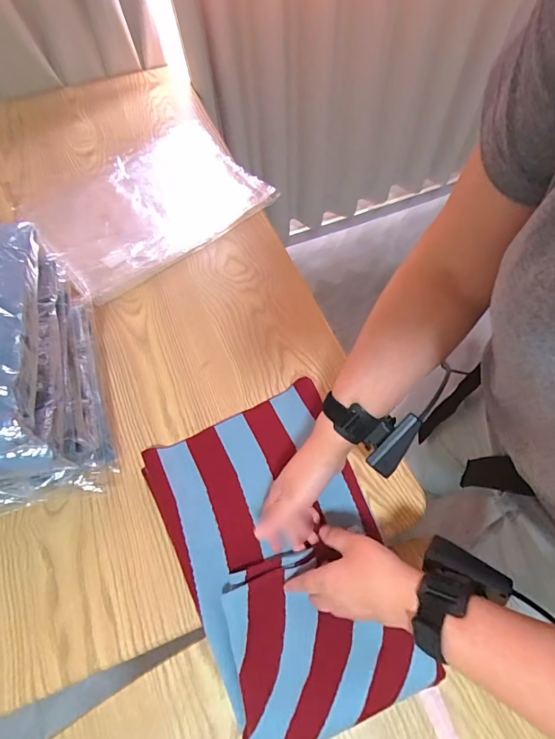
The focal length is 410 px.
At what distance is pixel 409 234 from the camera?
71.84 inches

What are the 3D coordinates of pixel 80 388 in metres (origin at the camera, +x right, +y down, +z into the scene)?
(-0.243, 0.023, 0.501)

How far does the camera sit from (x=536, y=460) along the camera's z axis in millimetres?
268

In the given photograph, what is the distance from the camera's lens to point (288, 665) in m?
0.40

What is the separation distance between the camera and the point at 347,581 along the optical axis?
1.190 feet

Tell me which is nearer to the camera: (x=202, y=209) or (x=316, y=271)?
(x=202, y=209)

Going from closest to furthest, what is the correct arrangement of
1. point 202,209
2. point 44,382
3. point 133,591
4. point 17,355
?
point 17,355 < point 44,382 < point 133,591 < point 202,209

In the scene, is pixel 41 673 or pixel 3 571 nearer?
pixel 41 673

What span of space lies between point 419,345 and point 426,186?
172.9cm

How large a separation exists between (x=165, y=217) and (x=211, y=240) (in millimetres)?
109

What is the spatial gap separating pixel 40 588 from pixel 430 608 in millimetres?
426

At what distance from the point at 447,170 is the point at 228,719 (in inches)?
77.01

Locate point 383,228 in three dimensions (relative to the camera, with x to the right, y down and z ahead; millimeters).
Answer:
(477, -631, 1815)

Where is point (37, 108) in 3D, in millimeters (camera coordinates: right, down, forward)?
(-536, -584, 907)

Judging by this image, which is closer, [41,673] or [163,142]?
[41,673]

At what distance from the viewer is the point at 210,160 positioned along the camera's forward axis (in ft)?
2.73

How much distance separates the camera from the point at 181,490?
0.49m

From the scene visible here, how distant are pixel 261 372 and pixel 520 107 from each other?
43.5cm

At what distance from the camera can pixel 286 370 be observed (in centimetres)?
59.8

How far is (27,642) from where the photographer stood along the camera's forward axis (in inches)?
17.29

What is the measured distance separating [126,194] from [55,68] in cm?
46.2

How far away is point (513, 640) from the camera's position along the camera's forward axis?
10.69 inches

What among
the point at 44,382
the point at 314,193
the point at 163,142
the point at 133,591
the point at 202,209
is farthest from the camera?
the point at 314,193
